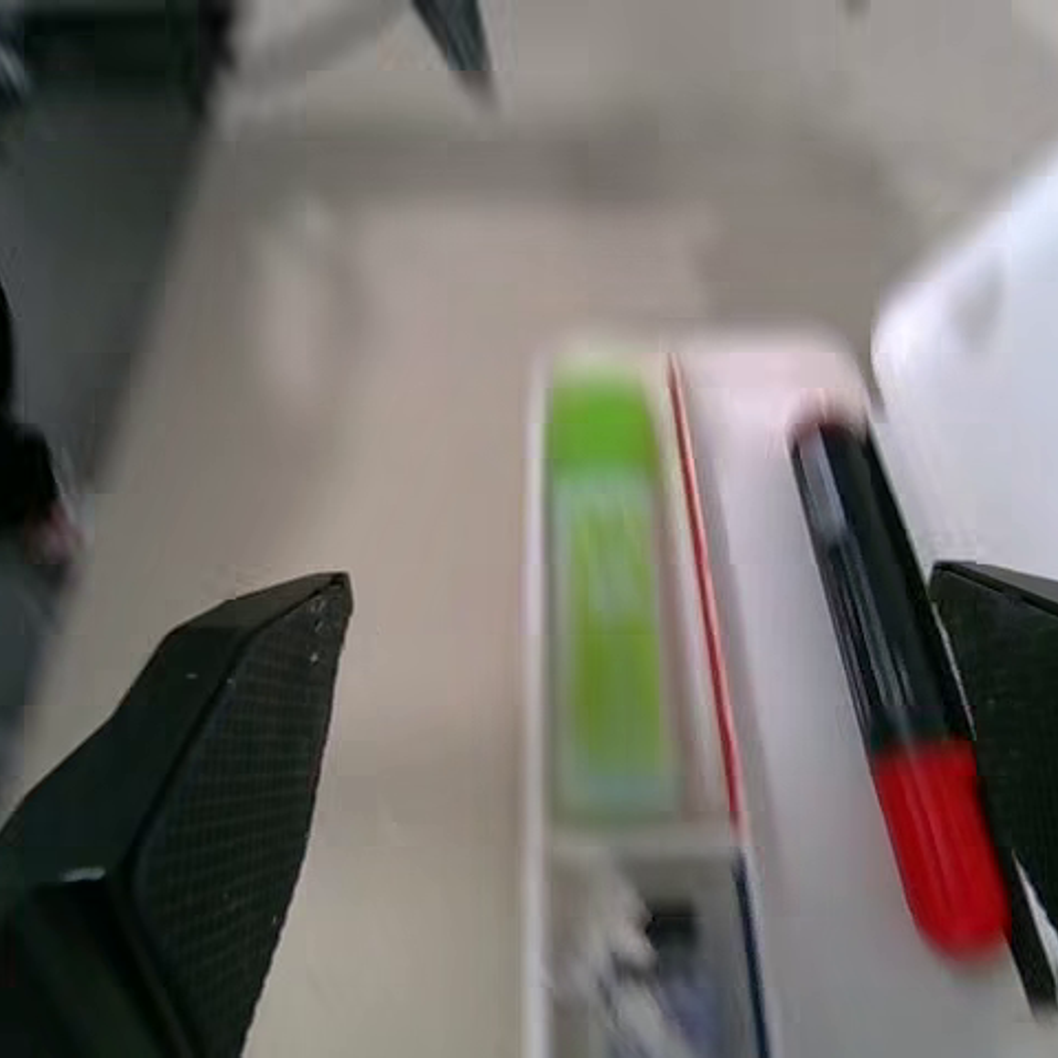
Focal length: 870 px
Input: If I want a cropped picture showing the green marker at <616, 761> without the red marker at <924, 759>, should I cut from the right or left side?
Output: right
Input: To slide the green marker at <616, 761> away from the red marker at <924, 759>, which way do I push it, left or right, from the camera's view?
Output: left
